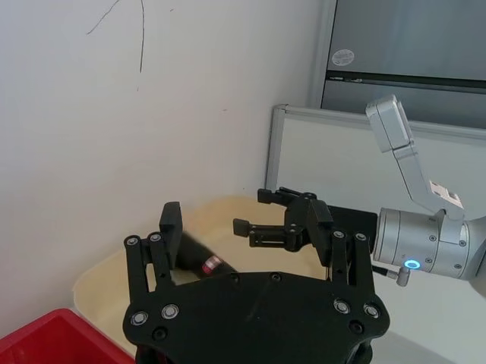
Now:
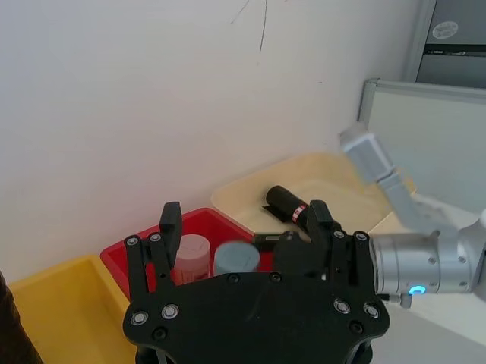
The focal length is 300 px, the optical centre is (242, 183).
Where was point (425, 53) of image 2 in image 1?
[327, 79]
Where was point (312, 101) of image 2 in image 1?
[217, 133]
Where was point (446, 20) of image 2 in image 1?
[343, 47]
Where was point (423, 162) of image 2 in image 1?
[338, 192]
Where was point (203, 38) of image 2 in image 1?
[41, 48]
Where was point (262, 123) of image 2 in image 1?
[153, 165]
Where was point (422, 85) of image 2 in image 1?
[330, 112]
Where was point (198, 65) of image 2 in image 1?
[36, 89]
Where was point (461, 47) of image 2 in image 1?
[358, 74]
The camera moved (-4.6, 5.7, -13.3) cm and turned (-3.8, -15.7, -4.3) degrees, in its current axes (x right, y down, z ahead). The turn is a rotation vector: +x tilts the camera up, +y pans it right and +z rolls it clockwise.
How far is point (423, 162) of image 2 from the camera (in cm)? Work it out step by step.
In image 1: (338, 192)
Lens distortion: small
Corrected for the turn = (338, 192) rotated by (3.8, 15.7, 4.3) degrees = (440, 183)
Parallax in y = 183 − 162 = 21 px
Pixels from centre = 183 − 183 = 0 px
Depth = (focal length × move down − pixels from centre × move ahead) / parallax = (300 × 5.7 − 0 × (-13.3)) / 21 = (1710 − 0) / 21 = 1710 / 21 = 81.4 cm
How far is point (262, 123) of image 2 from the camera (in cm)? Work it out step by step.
In image 1: (153, 165)
Lens distortion: small
Corrected for the turn = (153, 165) rotated by (3.8, 15.7, 4.3) degrees = (240, 143)
Parallax in x = 240 − 262 = -22 px
Pixels from centre = 240 − 242 = -2 px
Depth = (focal length × move right − pixels from centre × move ahead) / parallax = (300 × (-4.6) − (-2) × (-13.3)) / (-22) = (-1380 − 26.6) / (-22) = -1406.6 / (-22) = 63.9 cm
